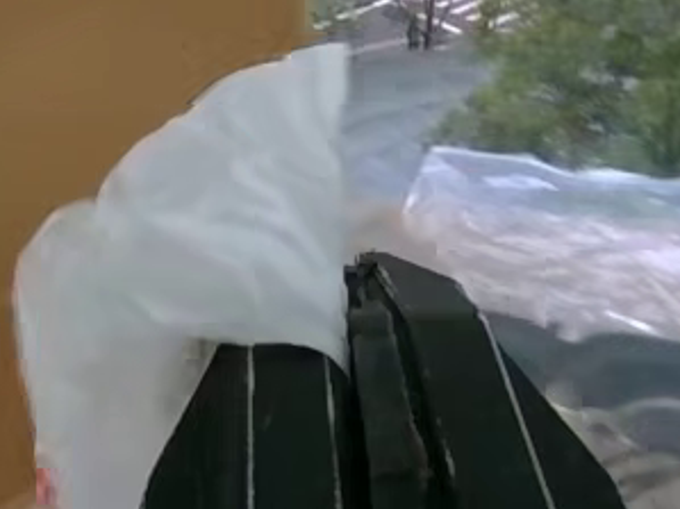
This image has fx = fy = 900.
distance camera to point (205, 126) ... 98mm
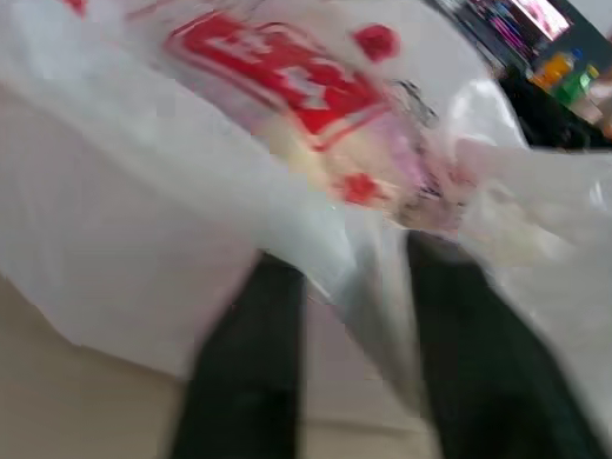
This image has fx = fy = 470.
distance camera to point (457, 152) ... 210mm
